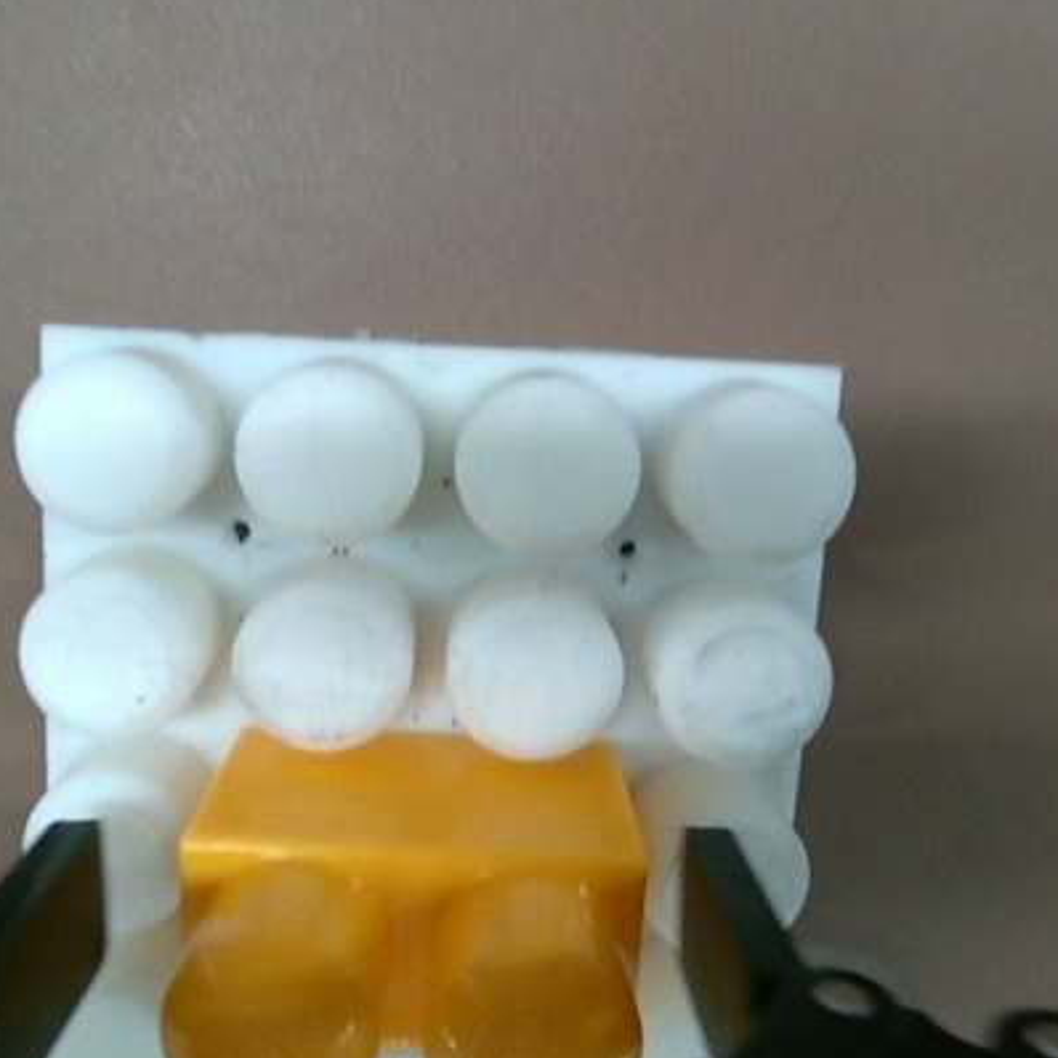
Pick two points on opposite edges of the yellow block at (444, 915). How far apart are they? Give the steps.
Actual span ~ 6.2 cm
Edges: (182, 907), (639, 922)
Apparent span = sqrt((639 - 182)**2 + (922 - 907)**2) = 457 px
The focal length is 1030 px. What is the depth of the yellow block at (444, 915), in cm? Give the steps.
Depth = focal length * actual span / apparent span = 1030 * 6.2 / 457 = 14.0 cm
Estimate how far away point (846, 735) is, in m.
0.18
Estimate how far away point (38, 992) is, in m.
0.13
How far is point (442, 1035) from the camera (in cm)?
12.5
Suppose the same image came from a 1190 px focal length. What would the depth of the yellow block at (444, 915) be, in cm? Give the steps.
Depth = focal length * actual span / apparent span = 1190 * 6.2 / 457 = 16.1 cm
